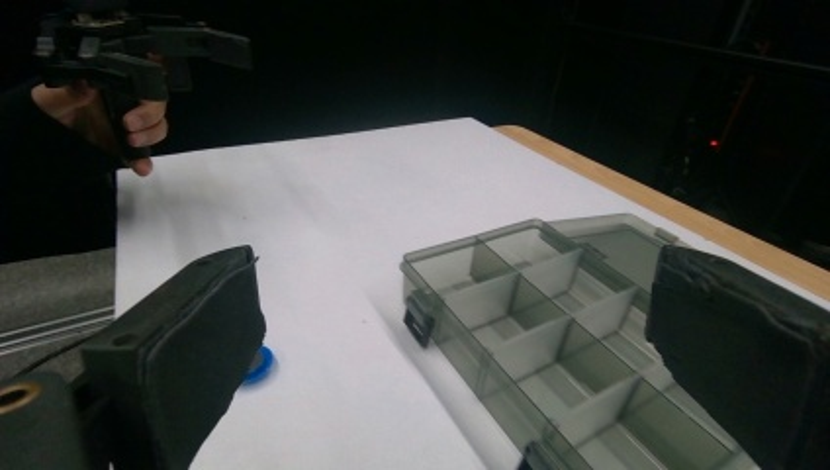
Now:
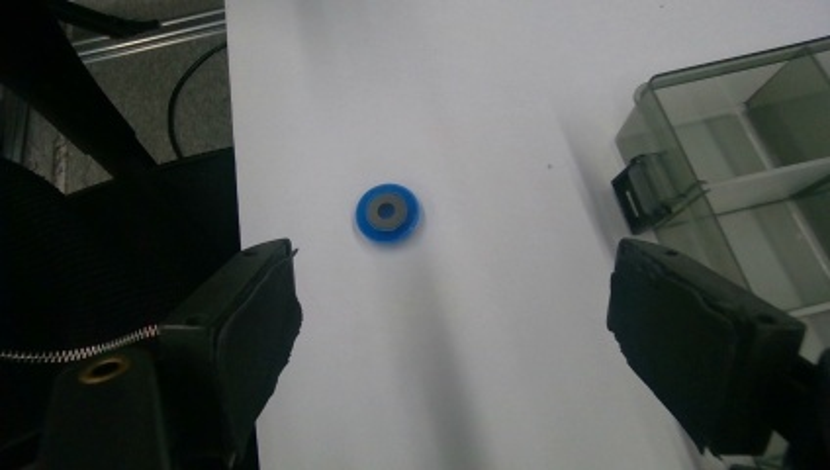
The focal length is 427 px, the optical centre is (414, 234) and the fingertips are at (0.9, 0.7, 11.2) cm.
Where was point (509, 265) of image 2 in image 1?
[345, 383]
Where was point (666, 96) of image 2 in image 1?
[418, 267]
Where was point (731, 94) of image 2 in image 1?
[458, 268]
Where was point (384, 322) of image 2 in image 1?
[247, 442]
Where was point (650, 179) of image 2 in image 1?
[418, 304]
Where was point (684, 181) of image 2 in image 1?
[433, 299]
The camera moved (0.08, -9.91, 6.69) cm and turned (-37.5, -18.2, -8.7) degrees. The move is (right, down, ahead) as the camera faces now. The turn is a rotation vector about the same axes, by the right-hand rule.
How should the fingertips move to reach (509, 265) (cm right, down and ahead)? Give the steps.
In image 1: (345, 383)
Lens distortion: small
Corrected for the turn = (345, 383) rotated by (37.5, 18.2, 8.7) degrees = (487, 90)
Shift in y = 90 - 265 = -175 px
Pixels from centre = 90 - 234 = -144 px
Depth = (focal length * move down - pixels from centre * move ahead) / shift = (427 * (-9.91) - (-144) * 6.69) / (-175) = (-4231.57 - (-963.36)) / (-175) = -3268.21 / (-175) = 18.7 cm
Right of the camera = (x - centre x) * depth / focal length = (509 - 414) * 18.7 / 427 = 4.2 cm
Down from the camera = (y - centre y) * depth / focal length = (265 - 234) * 18.7 / 427 = 1.4 cm
From the fingertips = (right, down, depth) - fingertips = (4.2, 1.4, 18.7) - (0.9, 0.7, 11.2) = (3.3, 0.7, 7.5) cm
Would the fingertips close on that exact spot? no
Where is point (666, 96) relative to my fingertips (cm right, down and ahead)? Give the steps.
In image 1: (418, 267)
Lens distortion: small
Corrected for the turn = (418, 267) rotated by (37.5, 18.2, 8.7) degrees = (598, -41)
Shift in y = -41 - 96 = -137 px
Pixels from centre = -41 - 234 = -275 px
Depth = (focal length * move down - pixels from centre * move ahead) / shift = (427 * (-9.91) - (-275) * 6.69) / (-137) = (-4231.57 - (-1839.75)) / (-137) = -2391.82 / (-137) = 17.5 cm
Right of the camera: about 10.5 cm
Down from the camera: about -5.7 cm
From the fingertips = (right, down, depth) - fingertips = (10.5, -5.7, 17.5) - (0.9, 0.7, 11.2) = (9.6, -6.4, 6.3) cm
Would the fingertips close on that exact spot? no
